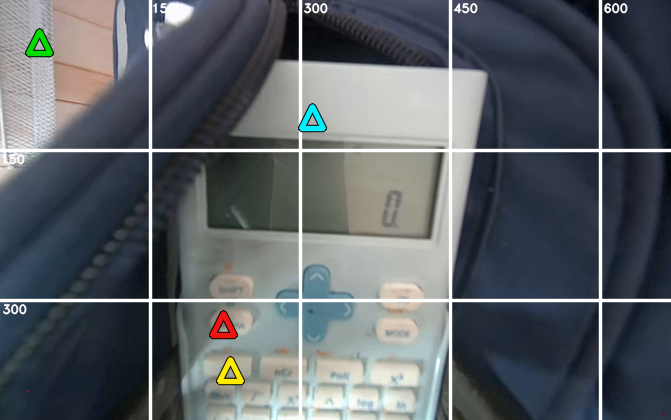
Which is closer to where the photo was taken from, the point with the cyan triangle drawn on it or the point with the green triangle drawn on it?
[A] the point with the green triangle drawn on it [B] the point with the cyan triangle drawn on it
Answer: B
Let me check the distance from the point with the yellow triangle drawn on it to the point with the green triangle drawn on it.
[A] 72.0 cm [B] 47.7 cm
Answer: B
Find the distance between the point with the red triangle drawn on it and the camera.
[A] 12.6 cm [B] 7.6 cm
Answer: B
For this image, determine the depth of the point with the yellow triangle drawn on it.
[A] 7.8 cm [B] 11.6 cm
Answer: A
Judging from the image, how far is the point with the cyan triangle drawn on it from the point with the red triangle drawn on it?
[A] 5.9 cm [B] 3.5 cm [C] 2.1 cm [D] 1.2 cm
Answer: A
